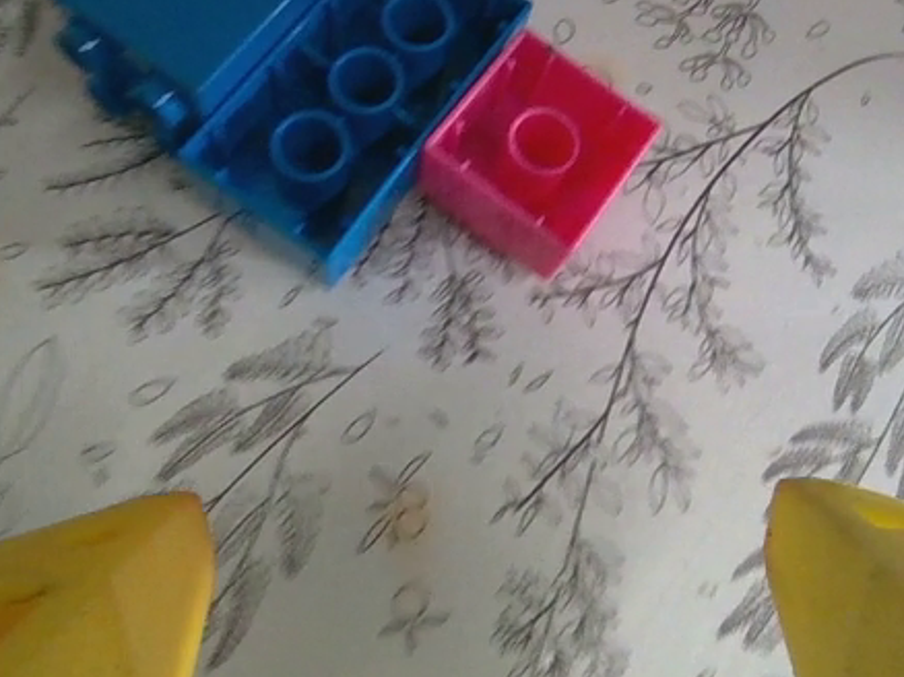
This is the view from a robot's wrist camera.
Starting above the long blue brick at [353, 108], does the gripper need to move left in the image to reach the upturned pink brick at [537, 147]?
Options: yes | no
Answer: no
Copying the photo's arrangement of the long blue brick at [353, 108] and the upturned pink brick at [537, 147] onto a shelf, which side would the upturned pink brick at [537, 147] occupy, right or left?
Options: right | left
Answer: right
